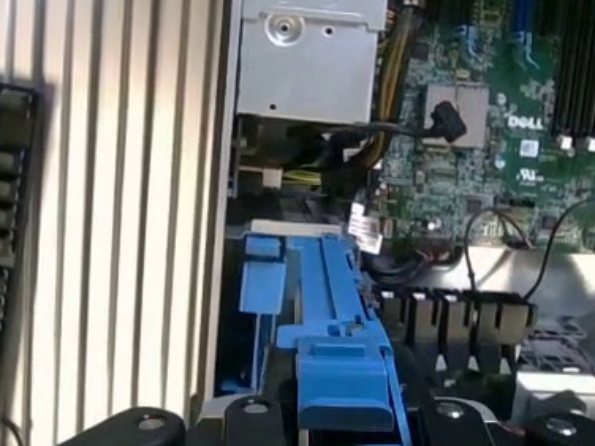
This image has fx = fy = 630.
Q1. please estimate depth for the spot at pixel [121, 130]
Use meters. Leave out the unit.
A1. 0.448

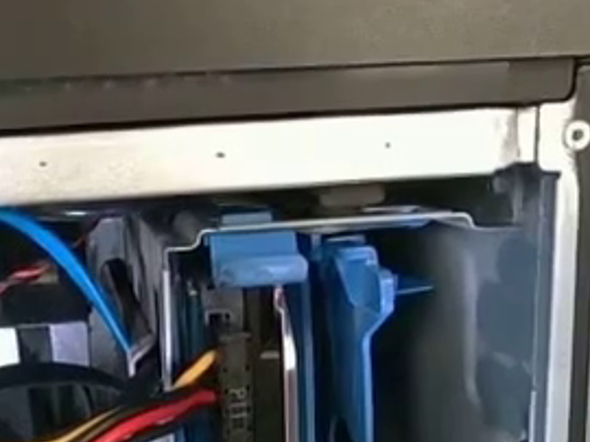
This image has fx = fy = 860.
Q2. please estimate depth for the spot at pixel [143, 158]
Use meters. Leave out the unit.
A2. 0.138

